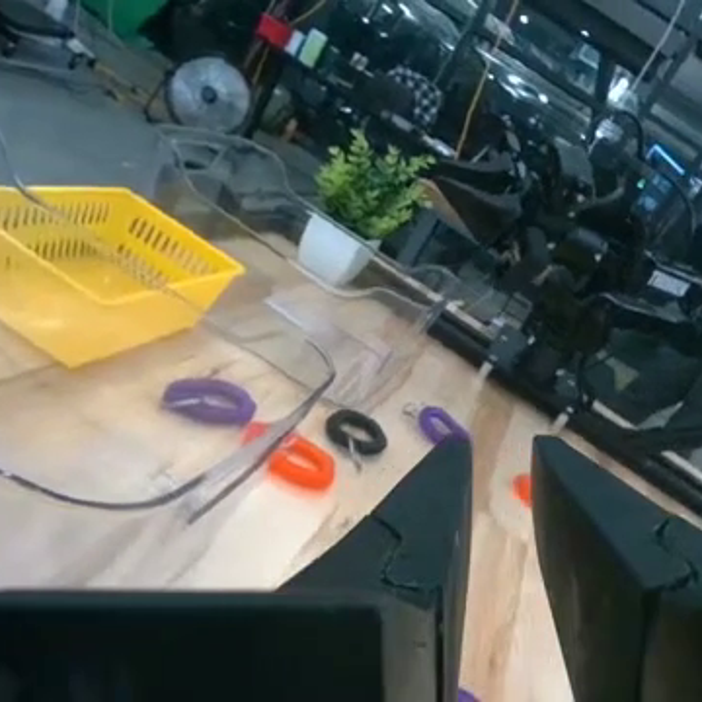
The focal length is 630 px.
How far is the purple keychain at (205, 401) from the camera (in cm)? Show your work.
True size ~ 6.5 cm
Endpoints: (162, 401), (254, 401)
Size in the image = 254 - 162 = 92 px
Distance from the camera = focal length * true size / size in the image = 630 * 6.5 / 92 = 44.5 cm
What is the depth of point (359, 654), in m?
0.04
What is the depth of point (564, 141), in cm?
63.2
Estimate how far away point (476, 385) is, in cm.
73.0
